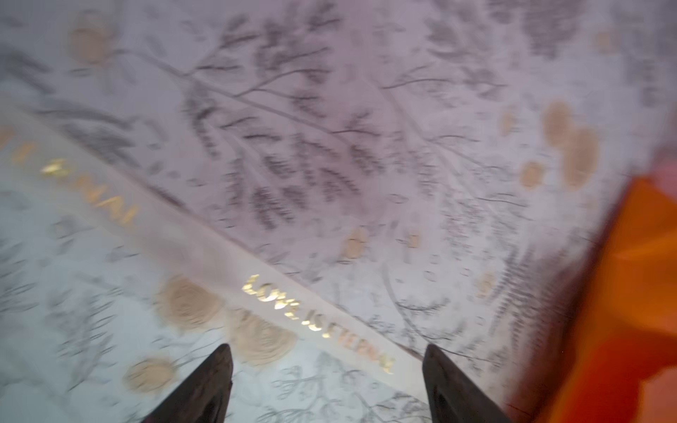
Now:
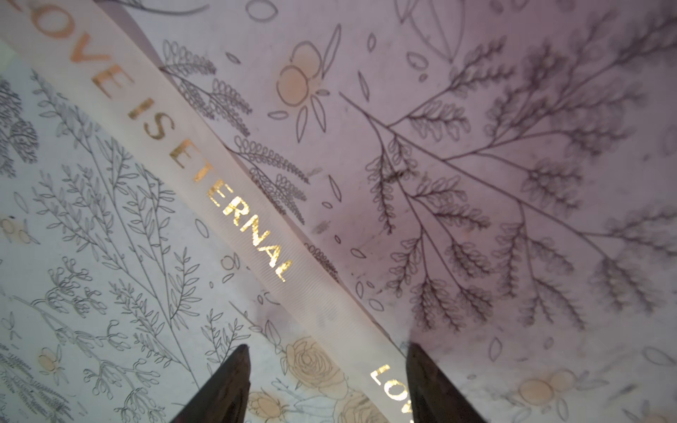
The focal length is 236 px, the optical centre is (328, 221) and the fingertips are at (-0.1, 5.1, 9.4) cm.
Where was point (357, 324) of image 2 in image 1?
[216, 246]
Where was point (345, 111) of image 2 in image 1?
[145, 66]
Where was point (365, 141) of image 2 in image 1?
[169, 89]
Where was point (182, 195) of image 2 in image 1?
out of view
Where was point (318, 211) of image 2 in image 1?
[148, 154]
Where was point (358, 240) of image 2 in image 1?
[192, 172]
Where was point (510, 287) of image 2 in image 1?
[310, 178]
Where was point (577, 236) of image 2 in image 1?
[331, 135]
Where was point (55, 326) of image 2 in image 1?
out of view
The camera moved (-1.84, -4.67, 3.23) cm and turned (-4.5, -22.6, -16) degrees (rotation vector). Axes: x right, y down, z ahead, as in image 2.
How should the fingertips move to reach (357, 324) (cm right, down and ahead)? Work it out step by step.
In image 1: (216, 246)
Lens distortion: small
Corrected for the turn = (216, 246) rotated by (4.5, 22.6, 16) degrees = (316, 209)
Parallax in y = 209 - 324 = -115 px
Pixels from centre = 209 - 221 = -12 px
Depth = (focal length * move down - pixels from centre * move ahead) / parallax = (236 * (-4.67) - (-12) * 3.23) / (-115) = (-1102.12 - (-38.76)) / (-115) = -1063.36 / (-115) = 9.2 cm
Right of the camera ~ 1.1 cm
Down from the camera ~ 3.7 cm
From the fingertips = (right, down, depth) - fingertips = (1.1, 3.7, 9.2) - (-0.1, 5.1, 9.4) = (1.2, -1.4, -0.2) cm
Between the fingers? maybe
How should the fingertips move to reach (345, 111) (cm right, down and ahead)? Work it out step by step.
In image 1: (145, 66)
Lens distortion: small
Corrected for the turn = (145, 66) rotated by (4.5, 22.6, 16) degrees = (300, 38)
Parallax in y = 38 - 111 = -73 px
Pixels from centre = 38 - 221 = -183 px
Depth = (focal length * move down - pixels from centre * move ahead) / parallax = (236 * (-4.67) - (-183) * 3.23) / (-73) = (-1102.12 - (-591.09)) / (-73) = -511.03 / (-73) = 7.0 cm
Right of the camera ~ 0.5 cm
Down from the camera ~ -3.0 cm
From the fingertips = (right, down, depth) - fingertips = (0.5, -3.0, 7.0) - (-0.1, 5.1, 9.4) = (0.6, -8.1, -2.4) cm
Between the fingers? no
